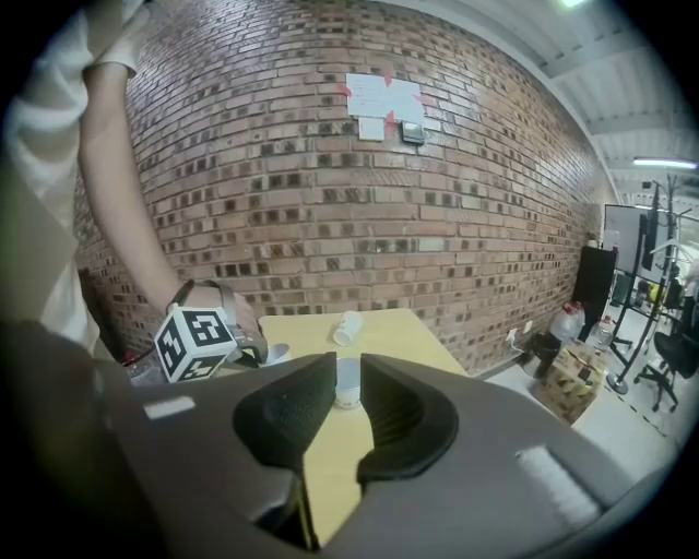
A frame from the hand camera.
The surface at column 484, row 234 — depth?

~622 mm

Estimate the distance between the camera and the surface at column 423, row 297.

~670 mm

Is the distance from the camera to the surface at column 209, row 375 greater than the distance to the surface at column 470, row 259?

no

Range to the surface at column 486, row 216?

~601 mm

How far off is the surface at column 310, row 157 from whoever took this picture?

~490 mm

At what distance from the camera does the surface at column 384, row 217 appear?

~569 mm

